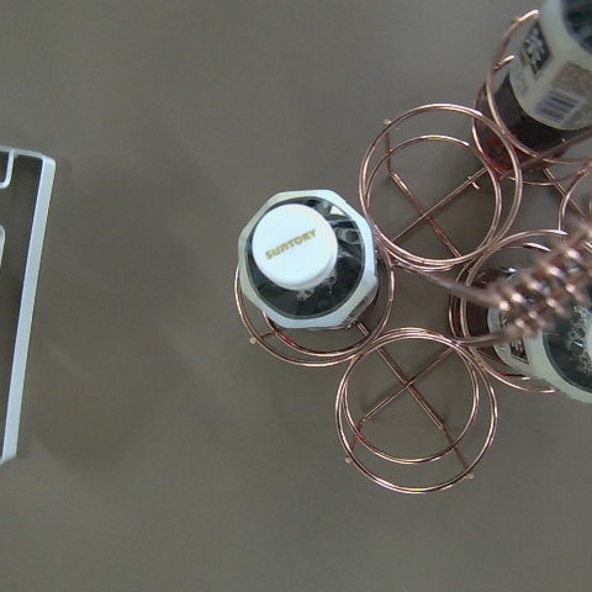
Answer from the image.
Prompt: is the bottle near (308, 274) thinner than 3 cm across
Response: No.

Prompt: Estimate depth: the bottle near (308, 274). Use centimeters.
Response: Measured from the camera, the bottle near (308, 274) is 23.5 cm away.

